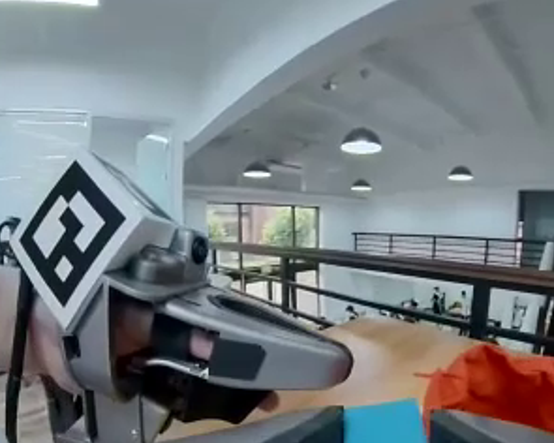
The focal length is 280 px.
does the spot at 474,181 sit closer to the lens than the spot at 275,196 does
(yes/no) yes
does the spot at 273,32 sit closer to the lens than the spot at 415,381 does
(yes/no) no
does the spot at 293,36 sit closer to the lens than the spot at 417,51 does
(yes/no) yes
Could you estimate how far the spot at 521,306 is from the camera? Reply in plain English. Depth: 4.39 m.
